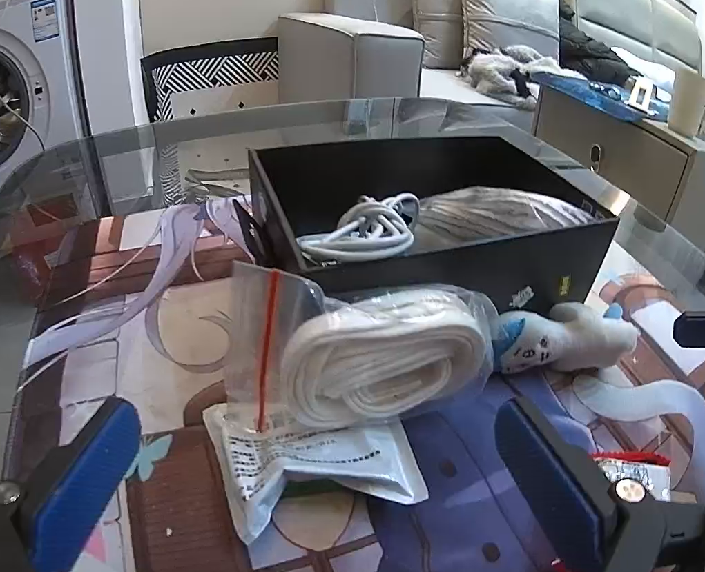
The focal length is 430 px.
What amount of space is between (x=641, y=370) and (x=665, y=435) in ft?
0.16

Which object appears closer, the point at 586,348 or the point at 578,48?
the point at 586,348

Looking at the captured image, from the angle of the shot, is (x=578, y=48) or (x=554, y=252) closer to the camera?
(x=554, y=252)

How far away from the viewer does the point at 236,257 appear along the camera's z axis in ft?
0.89

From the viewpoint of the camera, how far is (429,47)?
4.488ft

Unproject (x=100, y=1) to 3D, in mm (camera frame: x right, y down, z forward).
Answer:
(-599, -699, 721)

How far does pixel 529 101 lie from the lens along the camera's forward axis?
1.08 meters

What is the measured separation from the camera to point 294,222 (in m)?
0.26

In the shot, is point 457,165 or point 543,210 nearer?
point 543,210

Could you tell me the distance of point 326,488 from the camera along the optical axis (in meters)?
0.16

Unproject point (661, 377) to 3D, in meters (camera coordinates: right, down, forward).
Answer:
(0.192, 0.056, 0.206)

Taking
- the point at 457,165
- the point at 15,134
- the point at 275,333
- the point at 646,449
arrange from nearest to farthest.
the point at 275,333, the point at 646,449, the point at 457,165, the point at 15,134

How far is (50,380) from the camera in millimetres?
178

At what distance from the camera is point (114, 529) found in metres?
0.13

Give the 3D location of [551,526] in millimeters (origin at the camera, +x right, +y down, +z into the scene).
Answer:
(47, 56, 80)

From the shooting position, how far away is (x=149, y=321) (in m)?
0.22

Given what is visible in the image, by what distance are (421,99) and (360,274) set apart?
1.902ft

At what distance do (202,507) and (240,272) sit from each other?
3.76 inches

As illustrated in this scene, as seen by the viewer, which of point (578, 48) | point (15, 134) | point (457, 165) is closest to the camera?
point (457, 165)

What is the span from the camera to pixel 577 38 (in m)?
1.40

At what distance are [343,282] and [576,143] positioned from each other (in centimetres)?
88.2

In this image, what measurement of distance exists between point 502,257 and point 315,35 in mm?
1107

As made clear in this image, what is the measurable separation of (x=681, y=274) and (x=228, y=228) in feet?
1.28
